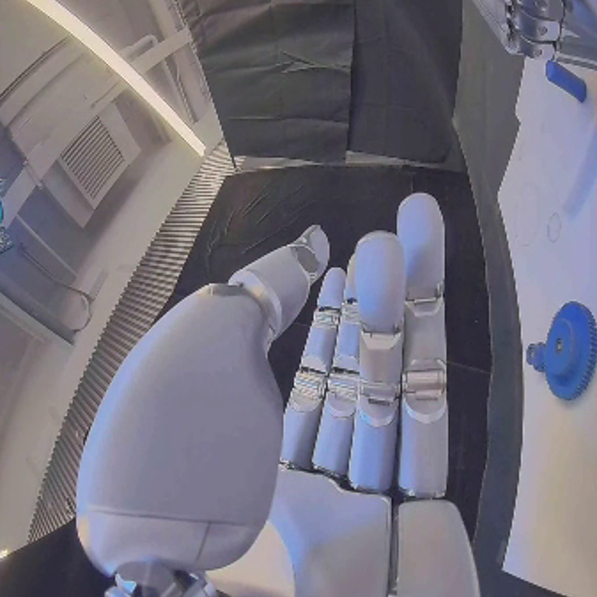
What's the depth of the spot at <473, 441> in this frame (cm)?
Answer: About 52.8 cm
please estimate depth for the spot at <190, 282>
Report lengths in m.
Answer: About 1.023 m
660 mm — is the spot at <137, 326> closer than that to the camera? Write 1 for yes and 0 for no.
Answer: 0
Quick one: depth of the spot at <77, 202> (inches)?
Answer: About 43.3 in
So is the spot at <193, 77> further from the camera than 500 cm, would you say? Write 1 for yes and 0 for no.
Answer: 0
